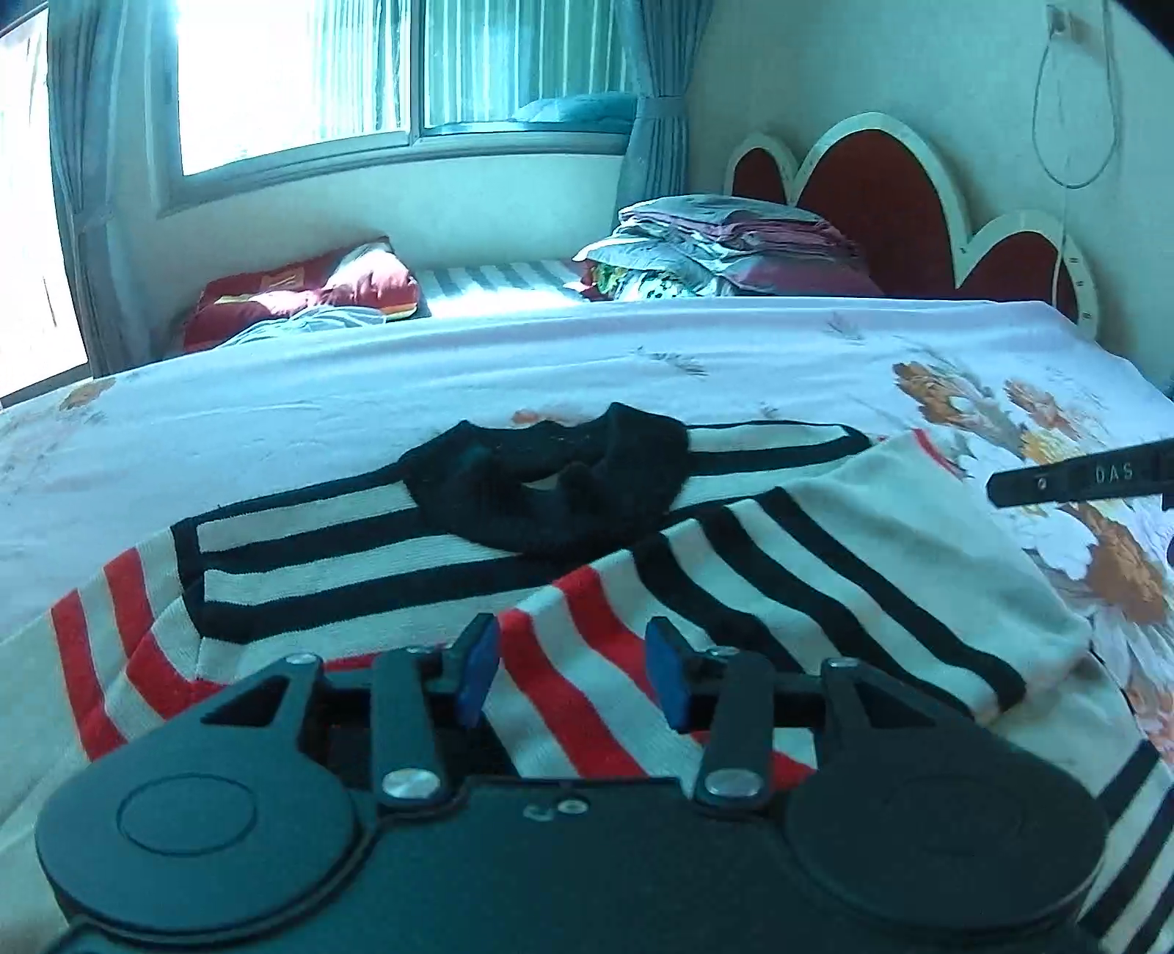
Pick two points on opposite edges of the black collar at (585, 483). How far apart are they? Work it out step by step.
Actual size ≈ 14.2 cm
Endpoints: (416, 504), (687, 472)
Apparent size = sqrt((687 - 416)^2 + (504 - 472)^2) = 273 px
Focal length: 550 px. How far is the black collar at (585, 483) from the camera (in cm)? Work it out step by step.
Depth = focal length * actual size / apparent size = 550 * 14.2 / 273 = 28.6 cm
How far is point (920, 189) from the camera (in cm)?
104.6
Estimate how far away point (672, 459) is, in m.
0.298
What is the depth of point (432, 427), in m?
0.321
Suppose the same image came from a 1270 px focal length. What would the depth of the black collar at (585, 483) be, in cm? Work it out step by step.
Depth = focal length * actual size / apparent size = 1270 * 14.2 / 273 = 66.1 cm
